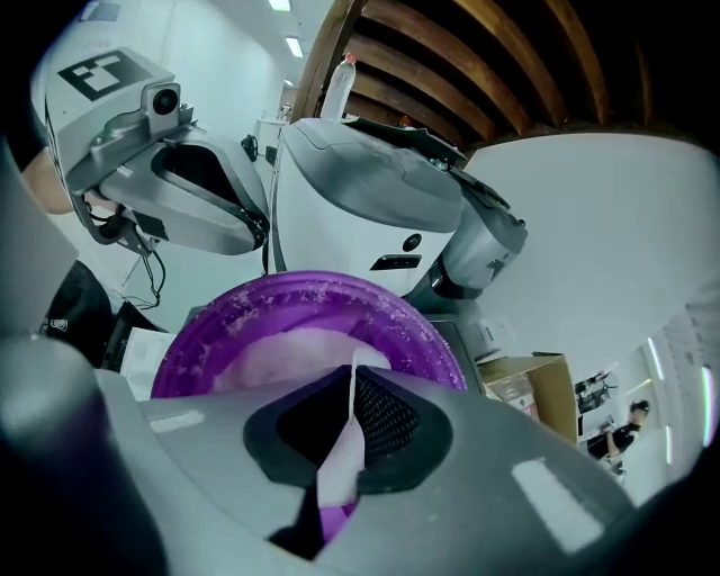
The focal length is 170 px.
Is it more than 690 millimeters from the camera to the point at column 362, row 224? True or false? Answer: false
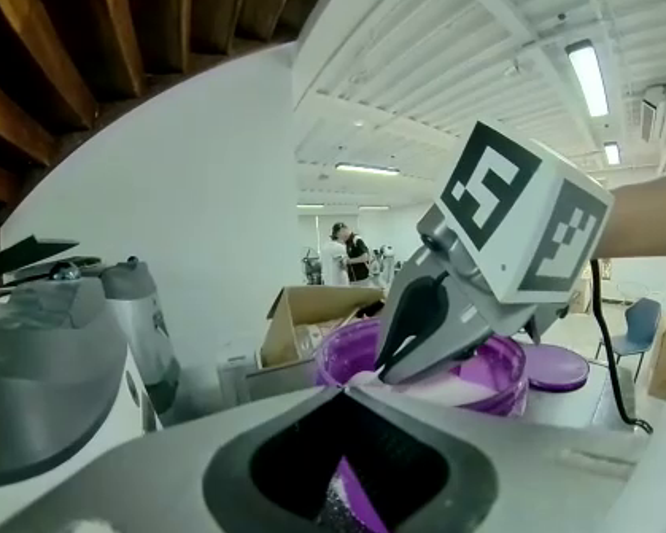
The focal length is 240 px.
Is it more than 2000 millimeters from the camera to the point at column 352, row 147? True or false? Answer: true
